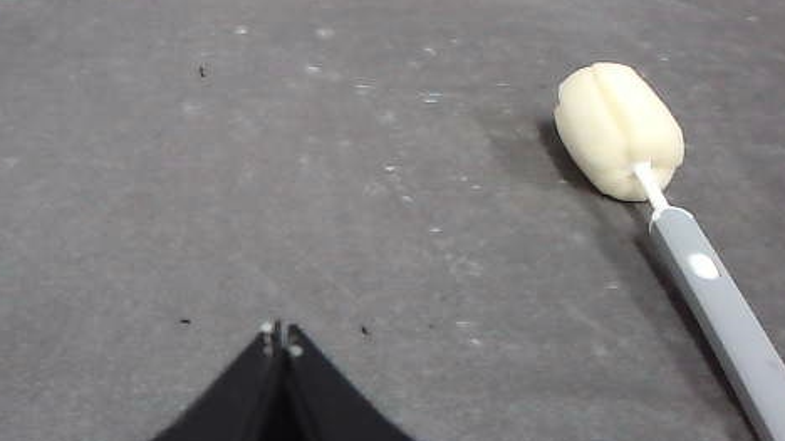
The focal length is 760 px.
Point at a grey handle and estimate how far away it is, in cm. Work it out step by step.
Position in the image: (765, 388)
Edges: (724, 370), (771, 344)
Apparent span = √((771 - 724)² + (370 - 344)²) = 54 px
Real span ≈ 2.0 cm
Distance from the camera = focal length · real span / apparent span = 760 · 2.0 / 54 = 28.1 cm
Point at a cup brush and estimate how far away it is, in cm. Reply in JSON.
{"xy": [621, 133], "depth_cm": 38.7}
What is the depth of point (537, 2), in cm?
66.4
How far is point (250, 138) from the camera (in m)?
0.434
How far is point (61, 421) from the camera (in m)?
0.260
